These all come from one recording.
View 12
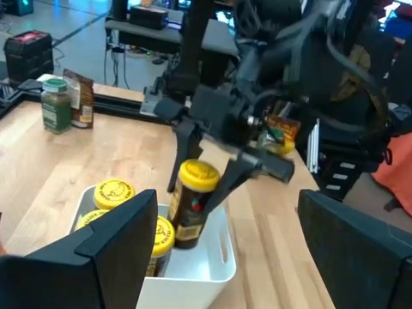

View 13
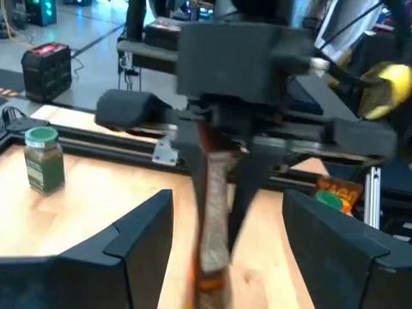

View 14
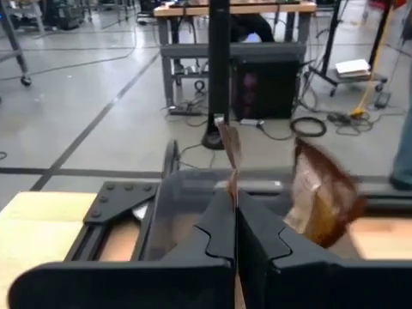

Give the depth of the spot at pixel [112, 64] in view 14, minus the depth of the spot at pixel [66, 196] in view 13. 318cm
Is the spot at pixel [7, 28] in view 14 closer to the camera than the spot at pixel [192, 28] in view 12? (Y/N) N
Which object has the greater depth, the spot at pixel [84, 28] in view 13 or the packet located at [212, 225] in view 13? the spot at pixel [84, 28] in view 13
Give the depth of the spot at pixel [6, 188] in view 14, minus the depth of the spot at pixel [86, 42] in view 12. -191cm
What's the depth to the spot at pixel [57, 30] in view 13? 381cm
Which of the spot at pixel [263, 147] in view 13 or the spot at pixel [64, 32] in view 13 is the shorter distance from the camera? the spot at pixel [263, 147] in view 13
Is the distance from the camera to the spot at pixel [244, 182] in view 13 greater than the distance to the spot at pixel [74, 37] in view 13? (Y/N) N
